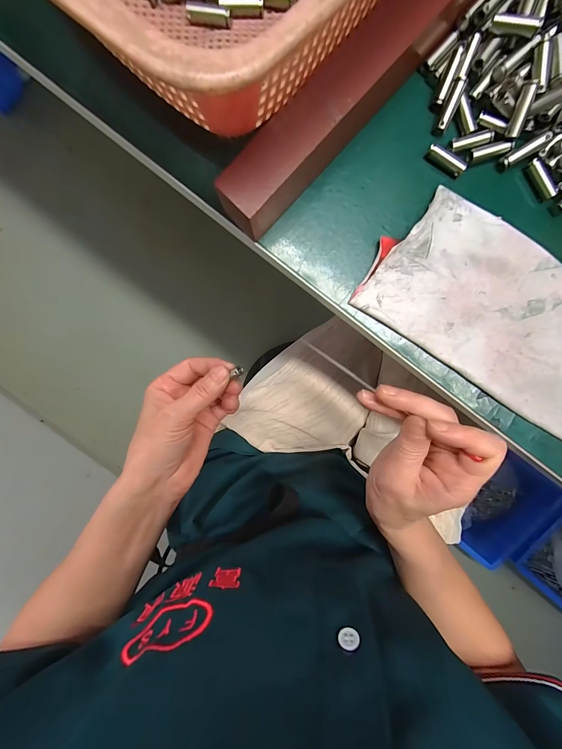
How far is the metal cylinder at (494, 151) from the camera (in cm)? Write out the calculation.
Endpoints: (469, 158), (514, 143)
True size: about 2.8 cm
Size in the image = sqrt((514 - 469)^2 + (158 - 143)^2) = 47 px
Focal length: about 320 px
Depth = focal length * true size / size in the image = 320 * 2.8 / 47 = 19.1 cm
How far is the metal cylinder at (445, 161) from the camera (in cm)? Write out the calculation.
Endpoints: (428, 149), (463, 172)
True size: about 2.5 cm
Size in the image = sqrt((463 - 428)^2 + (172 - 149)^2) = 42 px
Depth = focal length * true size / size in the image = 320 * 2.5 / 42 = 19.0 cm
